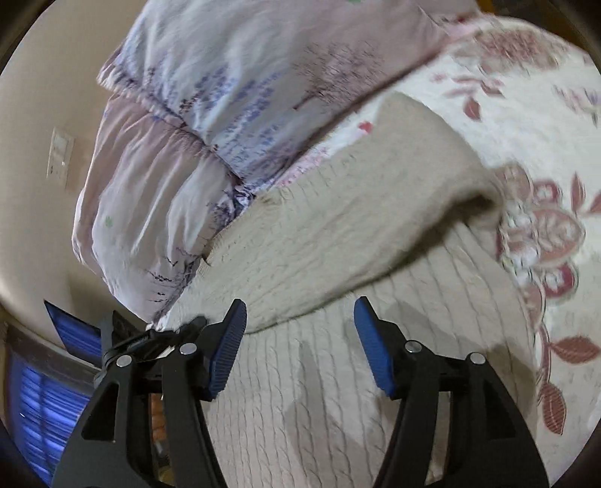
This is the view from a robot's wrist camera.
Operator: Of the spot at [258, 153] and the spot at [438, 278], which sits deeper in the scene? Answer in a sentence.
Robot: In this photo, of the spot at [258, 153] and the spot at [438, 278], the more distant one is the spot at [258, 153].
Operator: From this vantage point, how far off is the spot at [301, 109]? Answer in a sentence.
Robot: Relative to the camera, the spot at [301, 109] sits at a depth of 274 mm.
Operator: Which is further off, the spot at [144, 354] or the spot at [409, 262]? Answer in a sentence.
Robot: In this photo, of the spot at [144, 354] and the spot at [409, 262], the more distant one is the spot at [144, 354].
